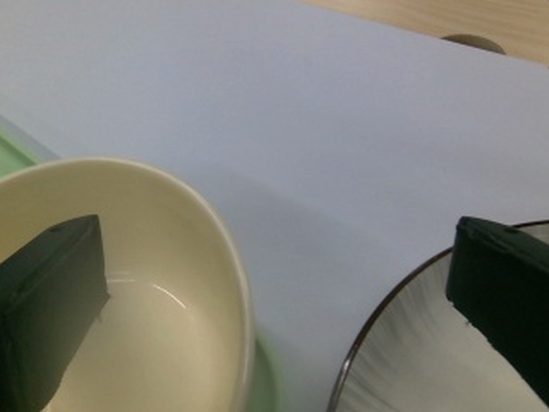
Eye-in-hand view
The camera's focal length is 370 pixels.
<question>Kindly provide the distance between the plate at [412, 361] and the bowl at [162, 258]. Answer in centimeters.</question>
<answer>About 10.1 cm</answer>
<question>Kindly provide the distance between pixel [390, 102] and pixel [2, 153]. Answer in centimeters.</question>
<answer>About 23.8 cm</answer>
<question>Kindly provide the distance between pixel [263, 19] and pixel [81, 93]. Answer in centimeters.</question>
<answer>About 14.5 cm</answer>
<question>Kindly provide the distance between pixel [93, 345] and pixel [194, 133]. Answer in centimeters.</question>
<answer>About 12.7 cm</answer>
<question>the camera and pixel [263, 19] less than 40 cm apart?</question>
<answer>Yes</answer>
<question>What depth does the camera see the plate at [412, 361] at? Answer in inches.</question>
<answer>About 5.2 in</answer>
